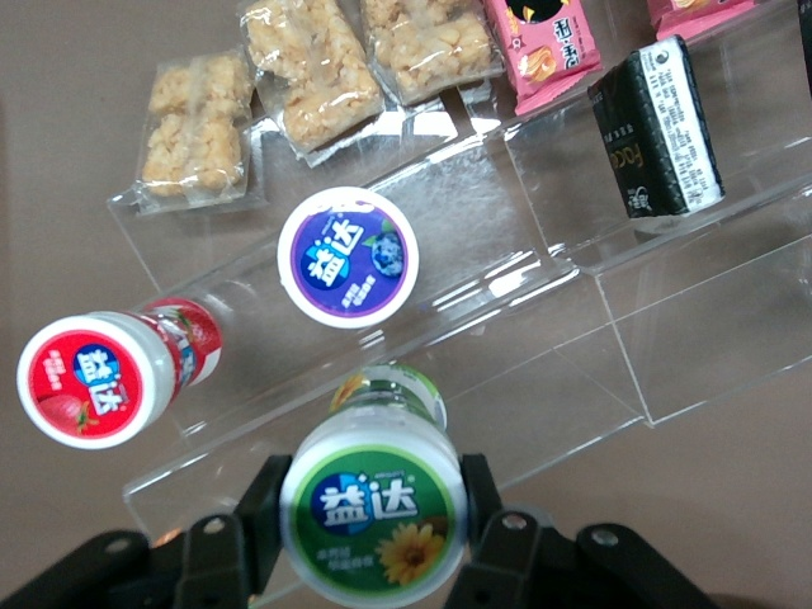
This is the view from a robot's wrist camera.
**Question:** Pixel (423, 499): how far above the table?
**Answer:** Relative to the table, the height of pixel (423, 499) is 23.8 centimetres.

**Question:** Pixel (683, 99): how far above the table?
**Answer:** Measured up from the table, pixel (683, 99) is at 14.3 centimetres.

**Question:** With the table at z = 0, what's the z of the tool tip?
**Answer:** The fingertips are 21.1 centimetres off the table.

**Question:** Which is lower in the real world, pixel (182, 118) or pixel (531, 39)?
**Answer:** Of pixel (182, 118) and pixel (531, 39), pixel (182, 118) is lower.

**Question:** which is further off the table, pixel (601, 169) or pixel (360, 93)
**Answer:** The one that's higher is pixel (360, 93).

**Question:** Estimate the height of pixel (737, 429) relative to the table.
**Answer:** Pixel (737, 429) is 0.0 centimetres above the table.

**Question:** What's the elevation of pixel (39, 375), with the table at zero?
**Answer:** Relative to the table, the height of pixel (39, 375) is 16.9 centimetres.

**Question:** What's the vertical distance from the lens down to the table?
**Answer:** The lens's height over the table is 35.9 centimetres.

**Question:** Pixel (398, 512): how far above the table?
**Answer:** Pixel (398, 512) is 23.7 centimetres above the table.

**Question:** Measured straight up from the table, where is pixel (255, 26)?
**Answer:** Pixel (255, 26) is 1.9 centimetres above the table.

